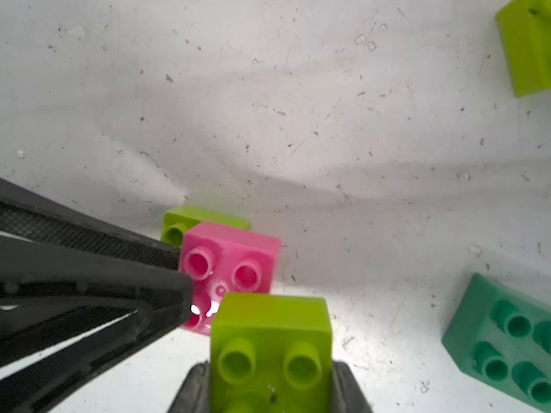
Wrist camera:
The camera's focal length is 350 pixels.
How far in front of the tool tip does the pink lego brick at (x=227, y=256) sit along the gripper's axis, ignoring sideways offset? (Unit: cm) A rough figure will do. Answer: Still 3 cm.
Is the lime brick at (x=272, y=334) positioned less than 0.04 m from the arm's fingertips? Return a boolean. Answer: true
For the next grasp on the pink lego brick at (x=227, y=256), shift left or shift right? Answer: Left!
